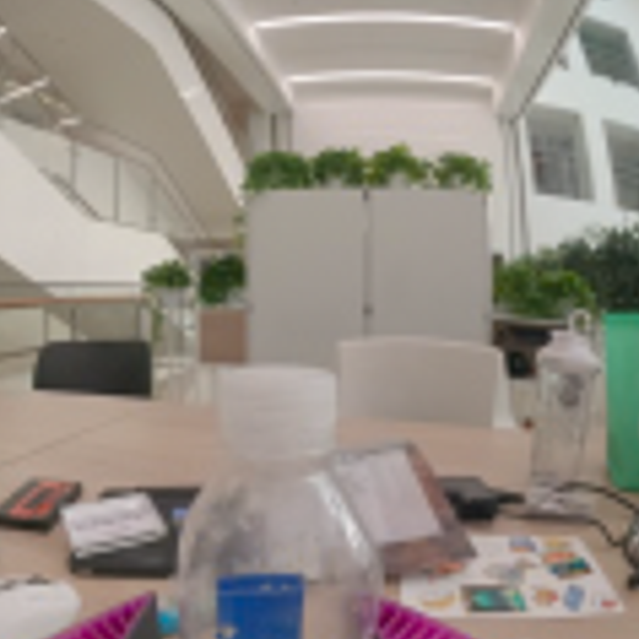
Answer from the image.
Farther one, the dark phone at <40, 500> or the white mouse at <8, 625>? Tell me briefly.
The dark phone.
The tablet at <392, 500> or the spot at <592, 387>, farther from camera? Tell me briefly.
My answer is the spot at <592, 387>.
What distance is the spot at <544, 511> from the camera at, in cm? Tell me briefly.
I'd say 47.9 centimetres.
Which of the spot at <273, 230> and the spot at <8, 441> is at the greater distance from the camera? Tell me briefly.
Probably the spot at <273, 230>.
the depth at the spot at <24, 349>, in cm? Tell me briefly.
I'd say 422.9 centimetres.
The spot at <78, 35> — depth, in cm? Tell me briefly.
About 407.9 centimetres from the camera.
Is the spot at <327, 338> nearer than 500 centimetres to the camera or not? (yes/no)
yes
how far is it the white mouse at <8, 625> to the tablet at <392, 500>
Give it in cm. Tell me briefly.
About 38.3 centimetres.
